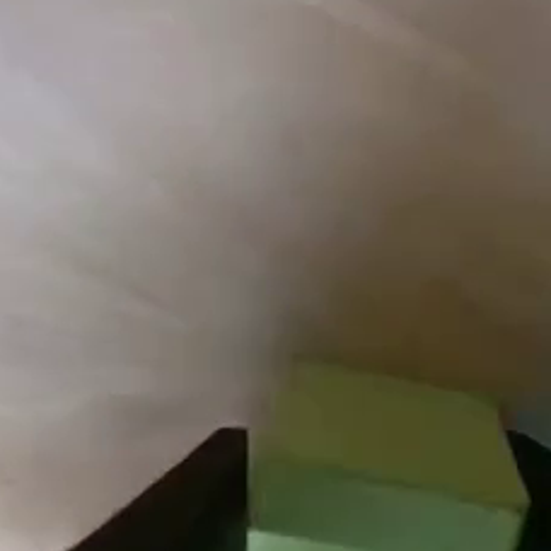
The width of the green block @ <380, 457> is 32 mm.
